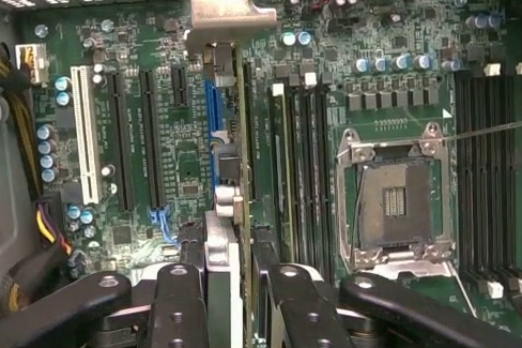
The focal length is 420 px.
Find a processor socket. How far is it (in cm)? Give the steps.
Location: (394, 197)
Opposite edges: (336, 204), (450, 198)
Span in the image = sqrt((450 - 336)^2 + (204 - 198)^2) = 114 px
True span: about 7.8 cm
Depth = focal length * true span / span in the image = 420 * 7.8 / 114 = 28.7 cm
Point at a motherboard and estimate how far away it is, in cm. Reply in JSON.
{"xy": [370, 64], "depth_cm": 27.2}
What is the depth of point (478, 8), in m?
0.27
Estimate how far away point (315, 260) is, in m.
0.28
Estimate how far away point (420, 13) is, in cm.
27.2
